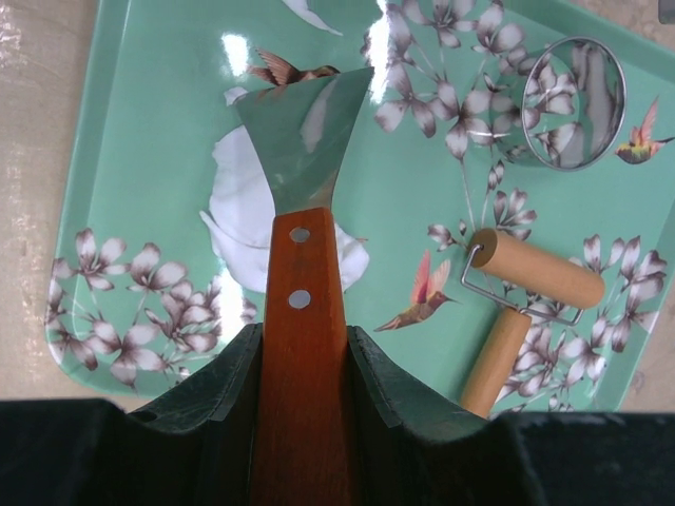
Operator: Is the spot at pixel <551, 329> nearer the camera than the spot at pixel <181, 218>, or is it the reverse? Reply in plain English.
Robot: I'd say the spot at pixel <181, 218>.
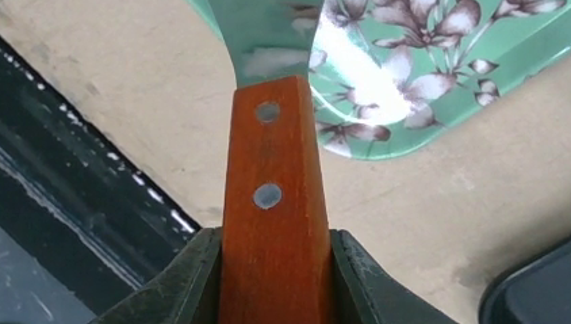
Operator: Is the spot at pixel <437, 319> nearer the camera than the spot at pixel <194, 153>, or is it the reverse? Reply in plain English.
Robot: I'd say the spot at pixel <437, 319>.
